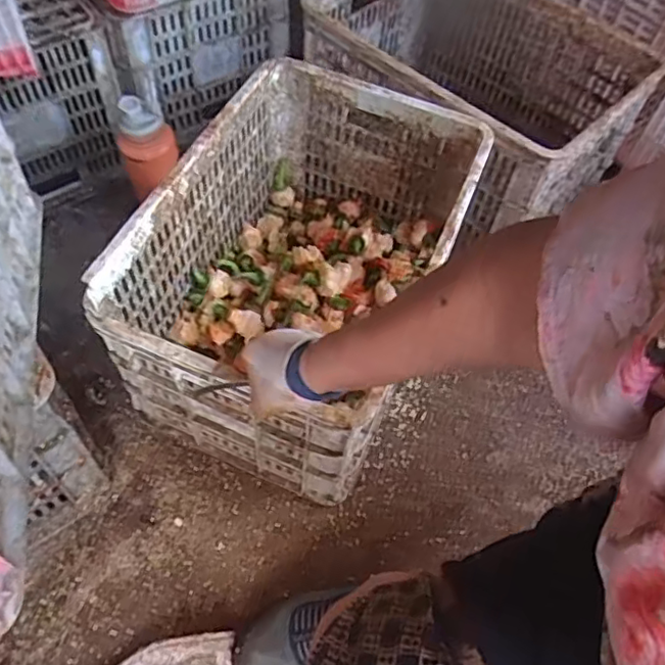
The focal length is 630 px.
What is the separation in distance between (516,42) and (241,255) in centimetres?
64.7

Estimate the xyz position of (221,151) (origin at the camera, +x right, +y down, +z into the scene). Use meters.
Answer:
(-0.155, -0.251, 0.878)

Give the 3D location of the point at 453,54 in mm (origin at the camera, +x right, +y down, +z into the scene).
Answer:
(241, -554, 1269)

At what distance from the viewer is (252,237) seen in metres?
1.03

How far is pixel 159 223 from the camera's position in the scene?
2.598 feet

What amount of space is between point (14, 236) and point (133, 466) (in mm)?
377

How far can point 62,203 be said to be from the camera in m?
1.13

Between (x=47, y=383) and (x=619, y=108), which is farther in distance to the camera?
(x=619, y=108)

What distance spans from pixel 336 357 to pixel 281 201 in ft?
2.10

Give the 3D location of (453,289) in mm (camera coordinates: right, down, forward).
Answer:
(84, -30, 438)

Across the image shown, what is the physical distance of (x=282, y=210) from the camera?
1114 millimetres

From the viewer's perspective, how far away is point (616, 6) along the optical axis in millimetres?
1113

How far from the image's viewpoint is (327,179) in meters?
1.08

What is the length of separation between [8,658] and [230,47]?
1.01 m

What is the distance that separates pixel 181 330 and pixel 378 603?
612 millimetres

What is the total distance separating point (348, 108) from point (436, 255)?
324 millimetres

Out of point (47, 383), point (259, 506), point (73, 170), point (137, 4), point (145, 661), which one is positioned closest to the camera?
point (47, 383)

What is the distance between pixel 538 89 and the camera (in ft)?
3.93

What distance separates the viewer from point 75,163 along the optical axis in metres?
1.10

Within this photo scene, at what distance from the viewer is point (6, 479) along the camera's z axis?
53.7cm

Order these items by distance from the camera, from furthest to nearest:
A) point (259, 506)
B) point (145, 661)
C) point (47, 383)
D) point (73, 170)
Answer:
1. point (73, 170)
2. point (259, 506)
3. point (145, 661)
4. point (47, 383)

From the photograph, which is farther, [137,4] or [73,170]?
[73,170]
